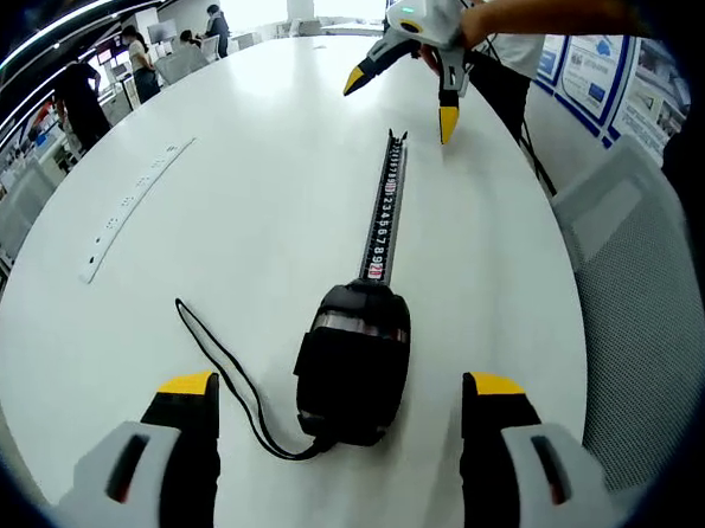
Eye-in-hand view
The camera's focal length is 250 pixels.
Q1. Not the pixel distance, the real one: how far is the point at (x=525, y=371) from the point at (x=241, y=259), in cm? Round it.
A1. Approx. 26cm

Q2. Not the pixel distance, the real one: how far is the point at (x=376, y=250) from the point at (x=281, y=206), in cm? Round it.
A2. Approx. 11cm

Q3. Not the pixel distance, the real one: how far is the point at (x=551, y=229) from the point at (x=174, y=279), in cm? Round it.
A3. Approx. 43cm

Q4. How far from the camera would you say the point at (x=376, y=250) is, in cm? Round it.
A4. Approx. 21cm

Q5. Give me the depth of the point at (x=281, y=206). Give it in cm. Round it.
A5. Approx. 24cm

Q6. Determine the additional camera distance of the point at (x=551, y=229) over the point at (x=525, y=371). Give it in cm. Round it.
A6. Approx. 9cm

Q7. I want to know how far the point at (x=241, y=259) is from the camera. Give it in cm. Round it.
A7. Approx. 20cm

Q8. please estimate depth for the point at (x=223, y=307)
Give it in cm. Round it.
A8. Approx. 18cm

